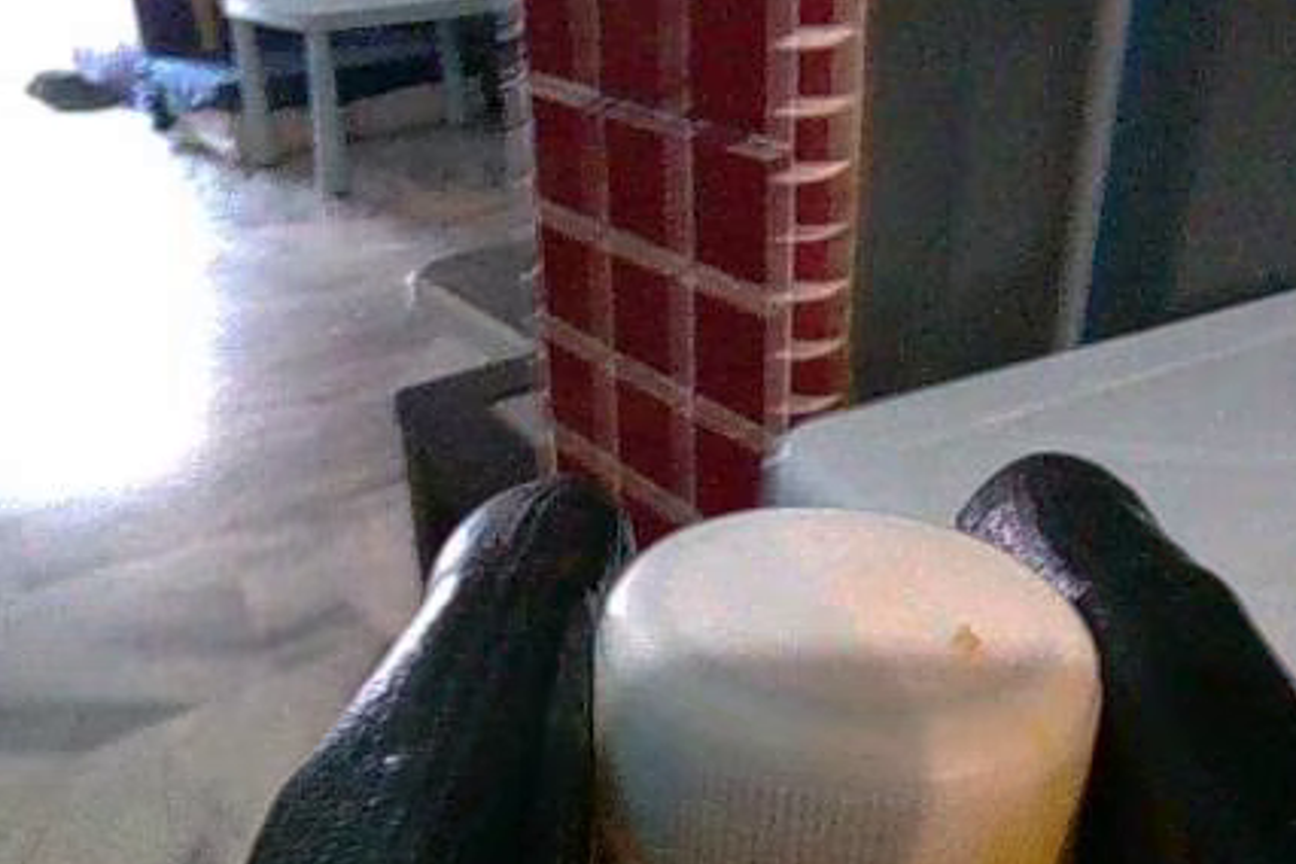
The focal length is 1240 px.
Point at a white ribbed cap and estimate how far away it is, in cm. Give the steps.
Pixel: (847, 704)
Edge pixels: (600, 771), (1084, 771)
Apparent size = 1084 - 600 = 484 px
Actual size ≈ 2.6 cm
Depth = focal length * actual size / apparent size = 1240 * 2.6 / 484 = 6.7 cm
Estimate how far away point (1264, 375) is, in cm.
39.7
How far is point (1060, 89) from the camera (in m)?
0.47
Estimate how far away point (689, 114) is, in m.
0.45
